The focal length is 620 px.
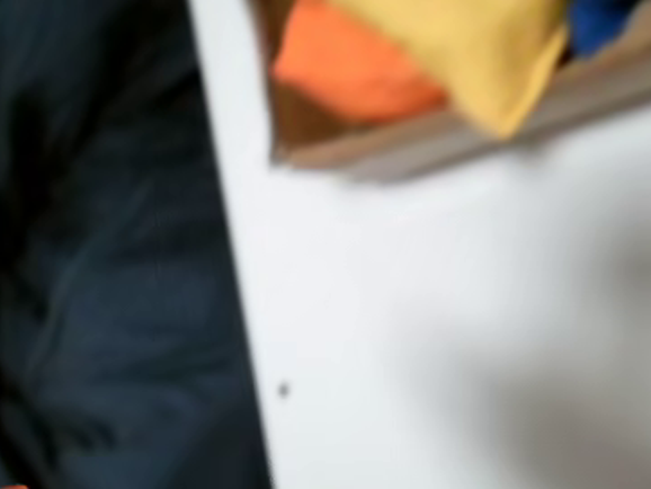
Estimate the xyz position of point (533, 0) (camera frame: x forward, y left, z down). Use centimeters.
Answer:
(13.7, -4.5, -5.3)

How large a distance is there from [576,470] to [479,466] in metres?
0.038

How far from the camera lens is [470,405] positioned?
26.4 centimetres

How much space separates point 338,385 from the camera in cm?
30.2

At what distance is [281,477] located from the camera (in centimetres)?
32.8

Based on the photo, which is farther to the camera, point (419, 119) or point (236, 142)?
point (236, 142)

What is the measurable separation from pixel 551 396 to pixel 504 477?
0.136ft

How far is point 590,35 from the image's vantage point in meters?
0.140

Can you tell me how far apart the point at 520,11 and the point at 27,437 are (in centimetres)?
49.3

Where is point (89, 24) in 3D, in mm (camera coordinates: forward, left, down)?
(400, 158, -148)

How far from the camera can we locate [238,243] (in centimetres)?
33.1

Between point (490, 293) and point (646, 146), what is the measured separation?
76mm

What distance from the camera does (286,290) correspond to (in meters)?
0.313

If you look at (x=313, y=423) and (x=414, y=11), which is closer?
(x=414, y=11)

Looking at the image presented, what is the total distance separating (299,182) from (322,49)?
0.130m

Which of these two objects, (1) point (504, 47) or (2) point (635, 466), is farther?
(2) point (635, 466)

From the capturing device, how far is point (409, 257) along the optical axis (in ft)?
0.885

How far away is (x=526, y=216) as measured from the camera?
23.6cm

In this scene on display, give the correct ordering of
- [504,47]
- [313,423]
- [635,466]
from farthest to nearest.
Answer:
[313,423], [635,466], [504,47]

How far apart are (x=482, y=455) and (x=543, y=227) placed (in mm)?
97

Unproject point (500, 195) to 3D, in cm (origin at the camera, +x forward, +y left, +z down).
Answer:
(24.1, -6.5, -1.9)

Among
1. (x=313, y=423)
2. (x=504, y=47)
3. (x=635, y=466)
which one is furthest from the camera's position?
(x=313, y=423)

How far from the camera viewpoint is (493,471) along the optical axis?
26.3cm
